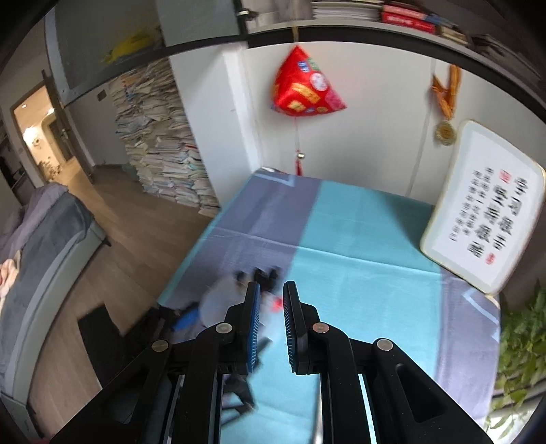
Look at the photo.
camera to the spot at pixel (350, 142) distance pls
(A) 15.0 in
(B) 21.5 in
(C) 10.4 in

B

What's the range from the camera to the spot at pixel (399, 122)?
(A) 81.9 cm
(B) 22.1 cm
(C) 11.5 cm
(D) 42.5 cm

D

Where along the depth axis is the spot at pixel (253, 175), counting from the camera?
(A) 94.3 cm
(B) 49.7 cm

B

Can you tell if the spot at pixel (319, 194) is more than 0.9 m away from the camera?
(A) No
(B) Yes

A

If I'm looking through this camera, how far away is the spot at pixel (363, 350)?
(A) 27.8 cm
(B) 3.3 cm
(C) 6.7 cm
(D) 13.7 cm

C

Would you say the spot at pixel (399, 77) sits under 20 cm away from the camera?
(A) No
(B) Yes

A

